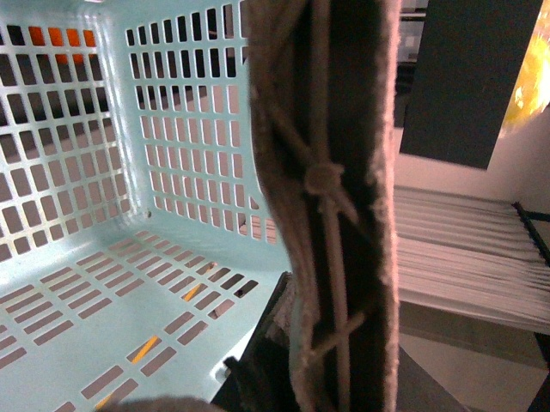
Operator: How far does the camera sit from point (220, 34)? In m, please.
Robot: ~0.254m
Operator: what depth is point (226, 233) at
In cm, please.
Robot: ~33.0cm
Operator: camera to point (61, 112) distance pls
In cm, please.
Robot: ~29.7cm
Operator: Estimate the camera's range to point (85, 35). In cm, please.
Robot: ~29.8cm
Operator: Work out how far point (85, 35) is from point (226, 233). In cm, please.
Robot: ~21.5cm
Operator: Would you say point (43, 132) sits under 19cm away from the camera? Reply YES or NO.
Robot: NO
